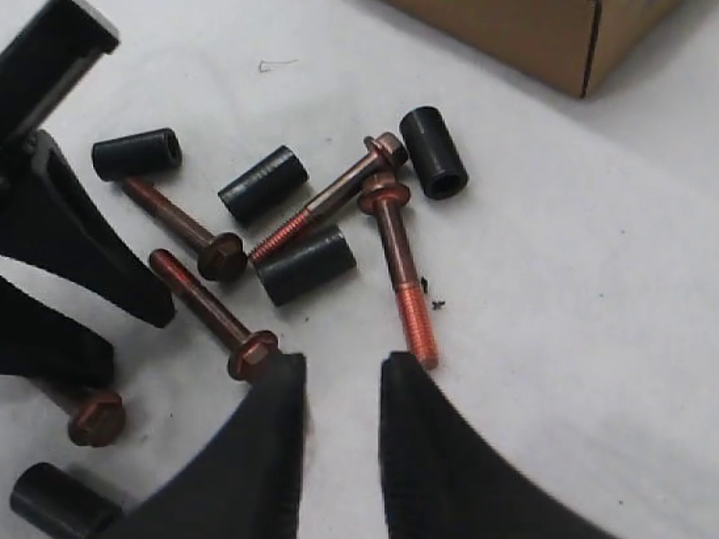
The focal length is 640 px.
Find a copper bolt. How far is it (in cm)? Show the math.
Position in the image: (97, 411)
Edge pixels: (74, 442), (82, 388)
Size in the image = √((82 - 74)² + (442 - 388)²) = 55 px
Actual size ≈ 1.9 cm
Depth = focal length · actual size / size in the image = 640 · 1.9 / 55 = 22.1 cm
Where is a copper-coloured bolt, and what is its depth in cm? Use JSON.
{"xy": [251, 348], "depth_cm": 22.4}
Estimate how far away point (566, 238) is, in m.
0.236
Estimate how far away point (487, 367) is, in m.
0.219
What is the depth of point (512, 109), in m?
0.269
